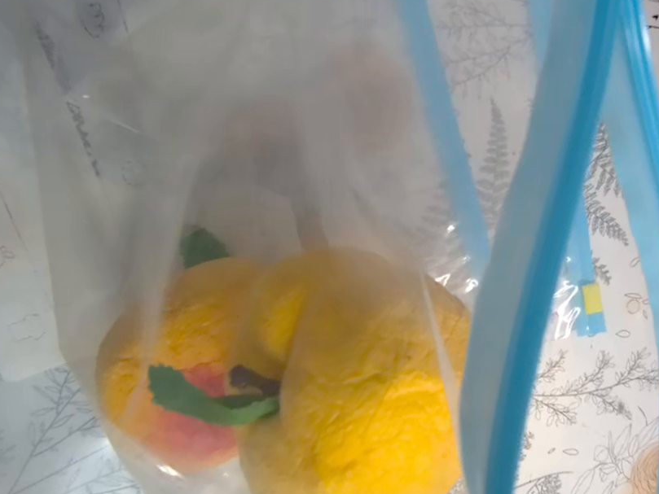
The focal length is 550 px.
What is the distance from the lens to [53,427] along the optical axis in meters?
0.248

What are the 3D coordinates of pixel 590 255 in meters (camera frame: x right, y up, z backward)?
(0.122, -0.004, -0.237)

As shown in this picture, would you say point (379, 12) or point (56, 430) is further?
point (56, 430)

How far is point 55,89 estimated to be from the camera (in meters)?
0.231

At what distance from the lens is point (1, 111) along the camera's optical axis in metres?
0.232

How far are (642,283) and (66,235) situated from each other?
0.245 m

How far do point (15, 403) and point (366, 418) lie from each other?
161mm

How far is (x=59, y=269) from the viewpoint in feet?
0.782

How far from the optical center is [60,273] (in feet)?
0.782

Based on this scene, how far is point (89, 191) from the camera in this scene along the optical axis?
0.764ft

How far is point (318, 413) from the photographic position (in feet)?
0.477

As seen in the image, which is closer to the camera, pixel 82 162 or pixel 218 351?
pixel 218 351

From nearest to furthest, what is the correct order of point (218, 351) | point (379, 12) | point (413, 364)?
point (413, 364)
point (218, 351)
point (379, 12)

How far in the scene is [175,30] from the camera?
0.227 m

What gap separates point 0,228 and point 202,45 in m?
0.093

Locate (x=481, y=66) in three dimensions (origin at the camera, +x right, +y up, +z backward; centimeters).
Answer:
(6.4, 7.2, -22.6)

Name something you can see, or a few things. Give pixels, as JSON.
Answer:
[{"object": "clear zip-top bag", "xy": [294, 106]}, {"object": "blue zipper", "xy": [584, 149]}]

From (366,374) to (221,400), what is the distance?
0.056 meters
